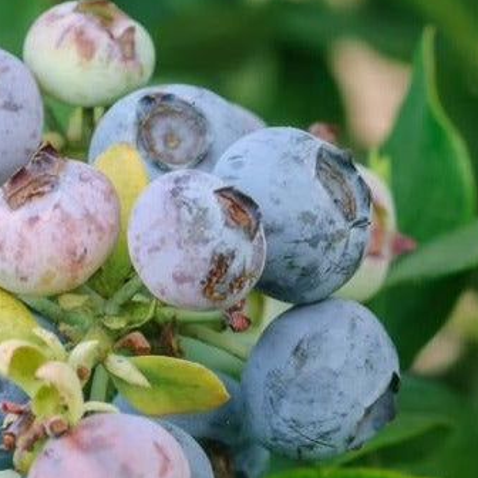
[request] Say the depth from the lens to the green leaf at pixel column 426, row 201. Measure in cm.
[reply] 30.7
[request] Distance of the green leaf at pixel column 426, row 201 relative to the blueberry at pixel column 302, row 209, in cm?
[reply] 8.3
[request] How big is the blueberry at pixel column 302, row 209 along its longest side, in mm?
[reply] 16
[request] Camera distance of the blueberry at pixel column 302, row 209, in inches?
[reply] 8.9
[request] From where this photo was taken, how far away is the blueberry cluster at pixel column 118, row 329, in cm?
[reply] 22.8
